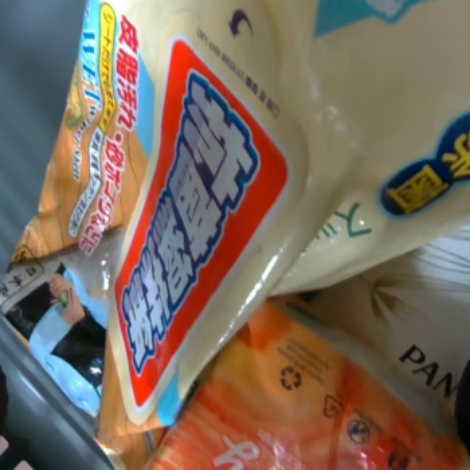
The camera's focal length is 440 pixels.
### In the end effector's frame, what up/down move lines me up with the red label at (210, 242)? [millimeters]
The gripper's vertical error to the red label at (210, 242), expressed in its own frame, is 31 mm up.

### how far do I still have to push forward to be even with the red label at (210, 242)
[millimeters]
The along-axis distance from the fingertips to the red label at (210, 242) works out to 7 mm.

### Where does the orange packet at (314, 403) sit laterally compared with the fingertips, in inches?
The left/right displacement of the orange packet at (314, 403) relative to the tool tip is 0.8 in right.

